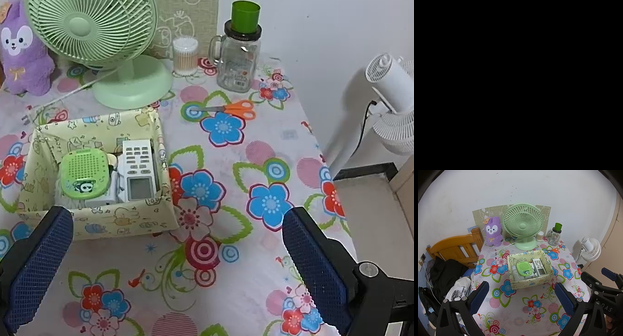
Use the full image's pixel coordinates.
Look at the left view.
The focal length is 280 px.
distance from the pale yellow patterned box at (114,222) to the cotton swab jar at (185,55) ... 0.390 m
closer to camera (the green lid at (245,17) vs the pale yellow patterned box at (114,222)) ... the pale yellow patterned box
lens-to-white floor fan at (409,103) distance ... 0.603 m
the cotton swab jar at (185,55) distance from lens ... 0.568 m
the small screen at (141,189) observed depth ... 0.382 m
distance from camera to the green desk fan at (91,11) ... 0.319 m
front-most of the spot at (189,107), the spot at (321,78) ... the spot at (189,107)
